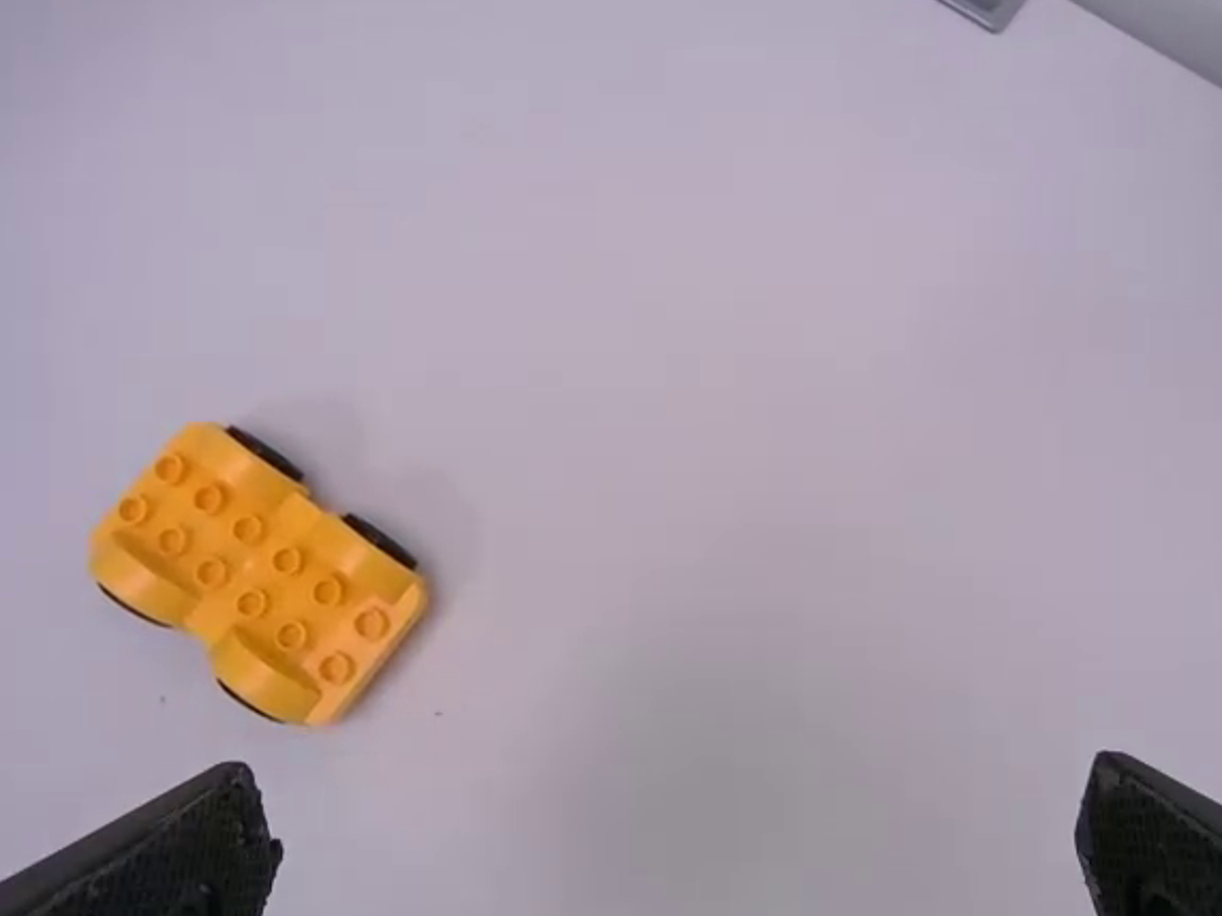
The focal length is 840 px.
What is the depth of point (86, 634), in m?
0.264
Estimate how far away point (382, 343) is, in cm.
28.6
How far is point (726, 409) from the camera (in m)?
0.283
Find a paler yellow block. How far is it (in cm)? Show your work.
Position in the image: (302, 598)
Edges: (136, 482), (379, 669)
Apparent size = sqrt((379 - 136)^2 + (669 - 482)^2) = 307 px
Actual size: about 9.5 cm
Distance = focal length * actual size / apparent size = 840 * 9.5 / 307 = 26.0 cm
